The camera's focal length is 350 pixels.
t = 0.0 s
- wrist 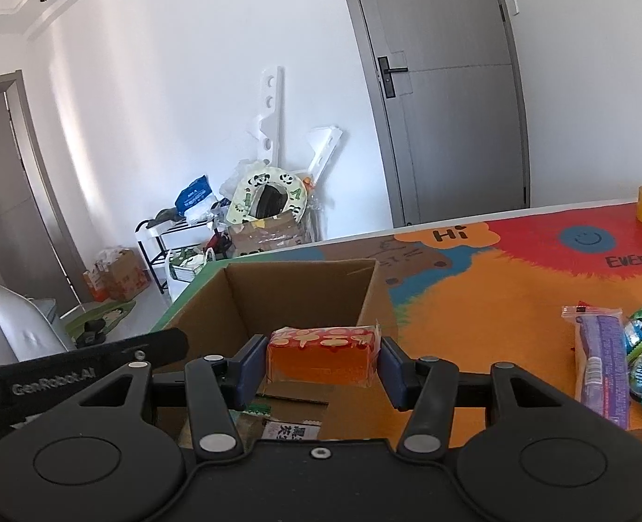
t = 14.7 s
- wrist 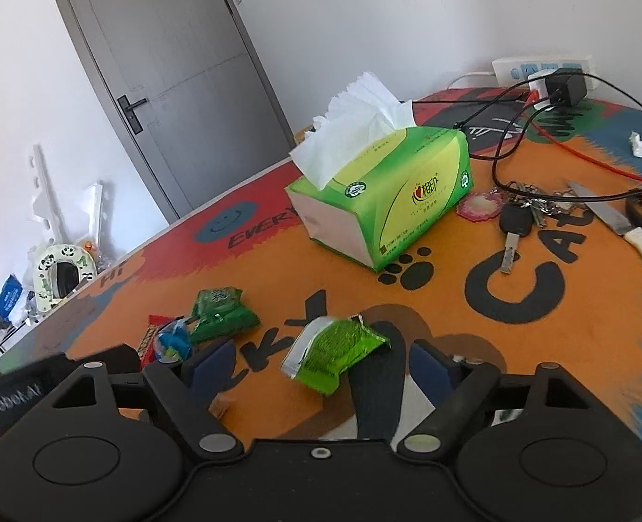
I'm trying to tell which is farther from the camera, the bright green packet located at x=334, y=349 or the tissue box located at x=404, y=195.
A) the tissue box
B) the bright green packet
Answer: A
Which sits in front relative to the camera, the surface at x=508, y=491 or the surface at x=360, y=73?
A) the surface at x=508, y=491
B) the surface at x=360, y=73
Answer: A
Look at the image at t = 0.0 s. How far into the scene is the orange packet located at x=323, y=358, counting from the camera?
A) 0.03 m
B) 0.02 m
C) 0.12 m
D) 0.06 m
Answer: C
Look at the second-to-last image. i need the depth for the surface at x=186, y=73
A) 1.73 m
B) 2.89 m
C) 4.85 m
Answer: A
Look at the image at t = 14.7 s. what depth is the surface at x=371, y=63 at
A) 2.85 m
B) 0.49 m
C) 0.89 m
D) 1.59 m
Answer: C
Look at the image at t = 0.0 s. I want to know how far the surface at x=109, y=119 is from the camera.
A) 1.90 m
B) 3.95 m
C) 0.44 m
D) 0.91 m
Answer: A
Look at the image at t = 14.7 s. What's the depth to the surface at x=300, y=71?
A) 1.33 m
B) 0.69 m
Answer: A
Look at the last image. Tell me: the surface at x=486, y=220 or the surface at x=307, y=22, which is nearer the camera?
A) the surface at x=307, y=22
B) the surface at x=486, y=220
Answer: B
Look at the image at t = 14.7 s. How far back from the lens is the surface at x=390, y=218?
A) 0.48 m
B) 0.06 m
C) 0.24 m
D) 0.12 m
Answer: C
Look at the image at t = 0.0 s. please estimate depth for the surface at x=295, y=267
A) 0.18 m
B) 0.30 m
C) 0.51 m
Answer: B
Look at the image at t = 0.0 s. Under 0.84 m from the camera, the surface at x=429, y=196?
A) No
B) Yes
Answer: A
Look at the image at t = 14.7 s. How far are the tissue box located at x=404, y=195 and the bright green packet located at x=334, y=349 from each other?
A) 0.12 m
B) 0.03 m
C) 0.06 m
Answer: A
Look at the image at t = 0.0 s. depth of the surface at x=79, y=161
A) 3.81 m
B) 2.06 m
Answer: B
